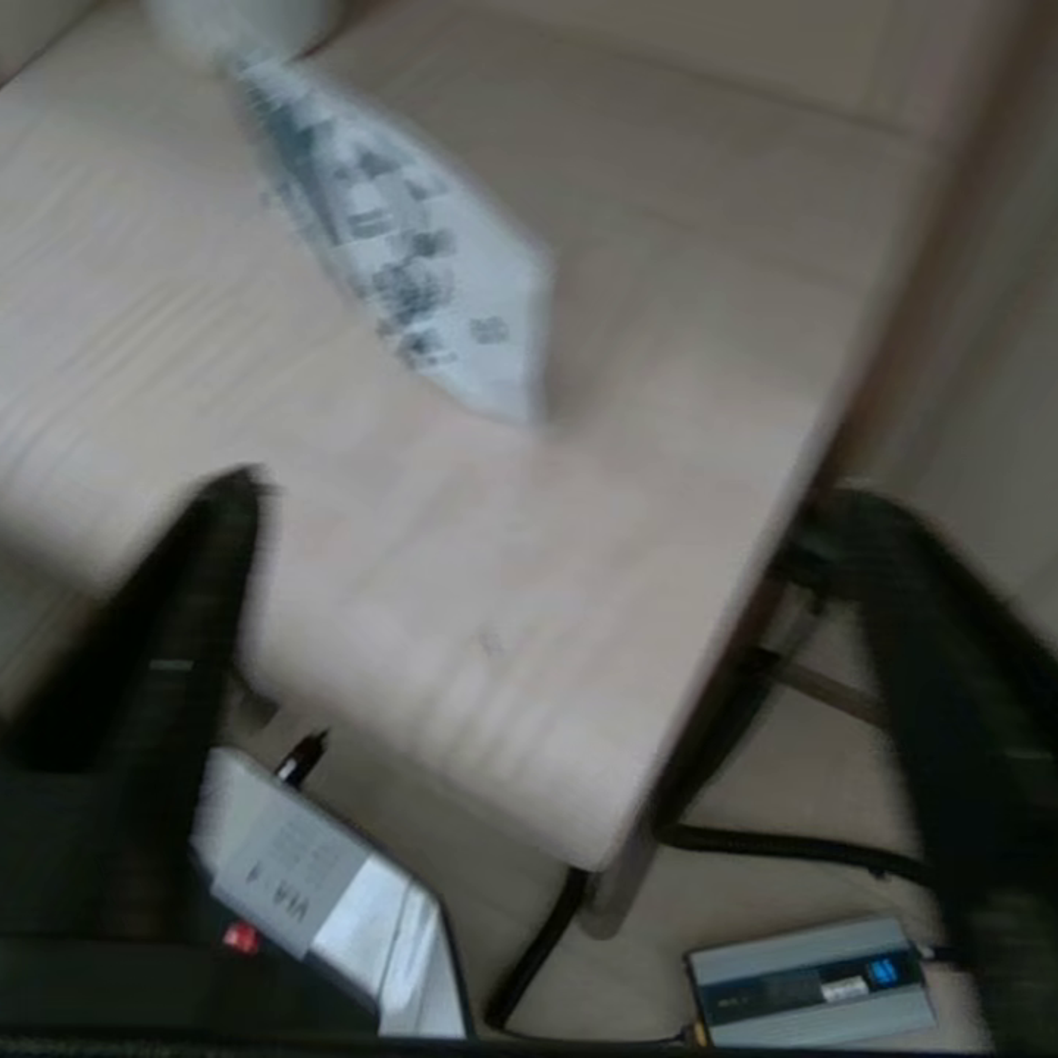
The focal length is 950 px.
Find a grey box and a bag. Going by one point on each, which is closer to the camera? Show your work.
Grey box: at (813, 976), depth: about 99.6 cm
Bag: at (410, 265), depth: about 36.3 cm
Depths: 36.3 < 99.6
Answer: bag
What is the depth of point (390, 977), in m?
0.778
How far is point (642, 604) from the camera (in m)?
0.333
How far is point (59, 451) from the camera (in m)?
0.412
